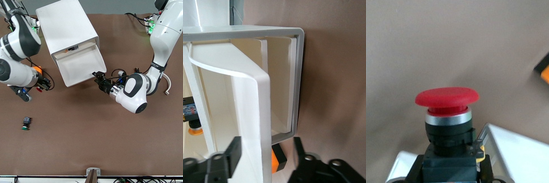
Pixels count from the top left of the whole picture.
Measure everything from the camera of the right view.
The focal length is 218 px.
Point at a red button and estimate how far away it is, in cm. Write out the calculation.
Position in the image: (447, 98)
Edge pixels: (416, 103), (477, 100)
Size in the image = √((477 - 416)² + (103 - 100)²) = 61 px
Physical size ≈ 4.0 cm
Distance = focal length · physical size / size in the image = 218 · 4.0 / 61 = 14.3 cm
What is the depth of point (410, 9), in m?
0.342
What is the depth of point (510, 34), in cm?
37.7
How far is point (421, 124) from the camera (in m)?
0.429
